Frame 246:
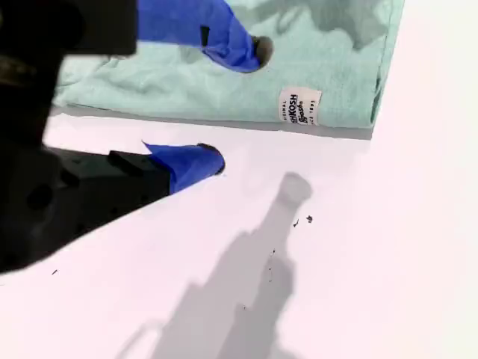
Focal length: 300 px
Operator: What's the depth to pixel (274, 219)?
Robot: approx. 5.5 in
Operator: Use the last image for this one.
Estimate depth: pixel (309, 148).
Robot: approx. 5.5 in
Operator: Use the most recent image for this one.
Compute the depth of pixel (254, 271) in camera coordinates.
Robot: approx. 5.4 in
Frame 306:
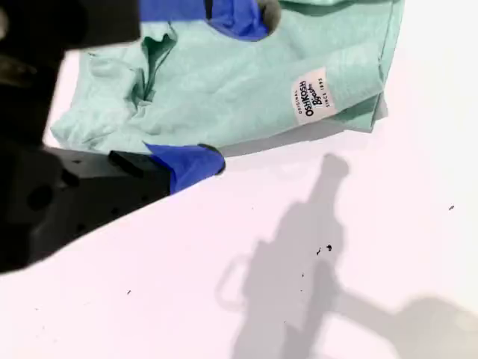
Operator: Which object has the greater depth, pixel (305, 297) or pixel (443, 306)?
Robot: pixel (305, 297)
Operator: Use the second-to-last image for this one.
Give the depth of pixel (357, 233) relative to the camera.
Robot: approx. 4.7 in
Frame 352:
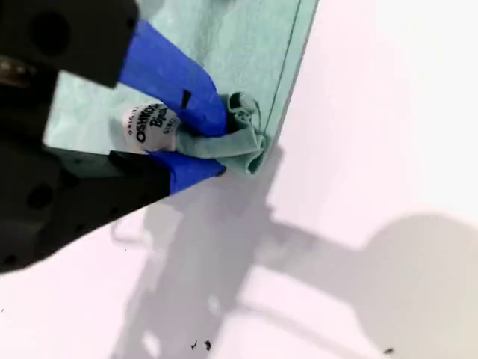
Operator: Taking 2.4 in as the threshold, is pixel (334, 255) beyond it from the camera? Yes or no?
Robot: yes
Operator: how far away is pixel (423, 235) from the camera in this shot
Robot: approx. 2.5 in
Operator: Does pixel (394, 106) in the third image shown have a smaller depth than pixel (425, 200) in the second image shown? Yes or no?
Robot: yes
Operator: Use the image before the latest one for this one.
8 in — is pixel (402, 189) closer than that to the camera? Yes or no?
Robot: yes
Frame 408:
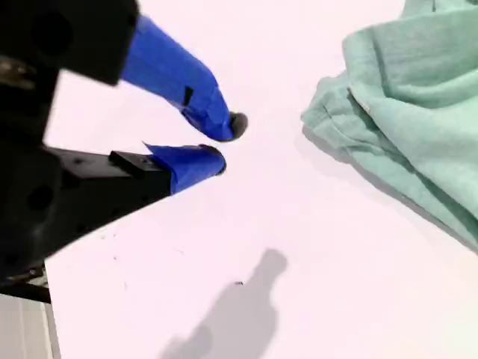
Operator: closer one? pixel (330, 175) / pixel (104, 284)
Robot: pixel (330, 175)
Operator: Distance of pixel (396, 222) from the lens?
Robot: approx. 5.0 in
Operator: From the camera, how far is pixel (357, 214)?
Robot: approx. 5.4 in
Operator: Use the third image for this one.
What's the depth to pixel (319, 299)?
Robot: approx. 3.2 in
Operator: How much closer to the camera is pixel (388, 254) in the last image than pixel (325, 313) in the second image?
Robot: 1.7 in
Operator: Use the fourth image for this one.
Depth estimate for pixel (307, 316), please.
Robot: approx. 5.2 in
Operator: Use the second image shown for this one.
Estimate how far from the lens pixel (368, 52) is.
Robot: approx. 4.6 in
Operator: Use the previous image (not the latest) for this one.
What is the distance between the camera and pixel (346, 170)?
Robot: approx. 2.8 in
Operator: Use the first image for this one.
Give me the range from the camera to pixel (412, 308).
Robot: approx. 4.0 in
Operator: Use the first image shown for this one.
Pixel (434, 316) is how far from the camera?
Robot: approx. 3.9 in
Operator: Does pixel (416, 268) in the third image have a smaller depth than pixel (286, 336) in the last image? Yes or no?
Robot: yes
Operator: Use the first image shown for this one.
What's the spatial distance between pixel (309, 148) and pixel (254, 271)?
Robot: approx. 2.5 in
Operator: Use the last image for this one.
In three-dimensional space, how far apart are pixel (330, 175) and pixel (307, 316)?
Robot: approx. 2.7 in
